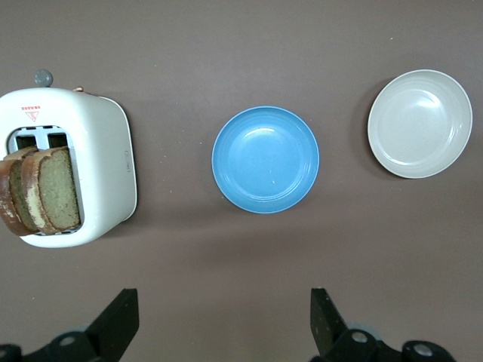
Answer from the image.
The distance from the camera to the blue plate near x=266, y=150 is 21.8 inches.
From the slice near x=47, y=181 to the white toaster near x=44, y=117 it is 3.6 inches.
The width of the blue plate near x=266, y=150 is 7.8 inches.
